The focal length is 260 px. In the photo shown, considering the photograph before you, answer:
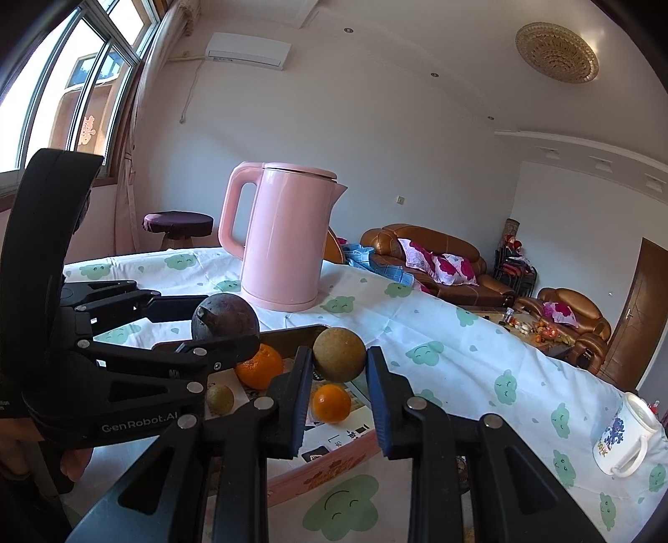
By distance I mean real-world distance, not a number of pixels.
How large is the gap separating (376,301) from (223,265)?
1.017 ft

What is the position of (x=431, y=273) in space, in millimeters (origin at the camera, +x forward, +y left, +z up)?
(2424, -933, 138)

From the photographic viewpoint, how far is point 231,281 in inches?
17.83

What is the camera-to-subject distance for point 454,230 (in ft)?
10.971

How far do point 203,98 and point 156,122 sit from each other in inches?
19.75

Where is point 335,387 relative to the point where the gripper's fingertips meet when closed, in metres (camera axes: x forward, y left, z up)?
(0.091, 0.003, -0.054)

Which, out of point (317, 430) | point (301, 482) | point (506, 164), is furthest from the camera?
point (506, 164)

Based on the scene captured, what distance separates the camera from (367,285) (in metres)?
0.478

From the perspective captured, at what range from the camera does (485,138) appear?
2.965 meters

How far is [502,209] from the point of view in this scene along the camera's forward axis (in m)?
3.624

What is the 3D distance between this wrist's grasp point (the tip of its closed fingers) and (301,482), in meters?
0.093

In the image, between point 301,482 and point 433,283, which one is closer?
point 301,482

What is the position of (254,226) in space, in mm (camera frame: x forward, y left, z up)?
(391, 133, 99)

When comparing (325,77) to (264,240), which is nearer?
(264,240)

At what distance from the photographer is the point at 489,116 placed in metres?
2.618

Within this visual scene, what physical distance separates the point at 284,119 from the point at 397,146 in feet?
4.288

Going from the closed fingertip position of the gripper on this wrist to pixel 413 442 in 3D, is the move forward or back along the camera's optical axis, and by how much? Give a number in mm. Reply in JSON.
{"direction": "back", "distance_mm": 65}

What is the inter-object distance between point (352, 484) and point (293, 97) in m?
2.756

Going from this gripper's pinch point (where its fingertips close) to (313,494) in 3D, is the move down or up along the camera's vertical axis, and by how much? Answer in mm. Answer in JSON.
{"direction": "down", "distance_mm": 115}

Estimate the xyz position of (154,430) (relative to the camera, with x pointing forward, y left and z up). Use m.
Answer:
(0.067, 0.069, -0.054)

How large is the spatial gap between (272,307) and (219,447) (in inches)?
13.48

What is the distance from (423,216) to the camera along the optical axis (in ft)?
10.039

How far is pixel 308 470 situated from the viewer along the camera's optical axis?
0.127m

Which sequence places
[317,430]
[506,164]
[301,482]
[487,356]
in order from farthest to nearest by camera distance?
[506,164], [487,356], [317,430], [301,482]

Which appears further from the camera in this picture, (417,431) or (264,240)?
(264,240)

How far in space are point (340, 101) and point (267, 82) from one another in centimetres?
78.2

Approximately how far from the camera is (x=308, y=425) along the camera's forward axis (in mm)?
207
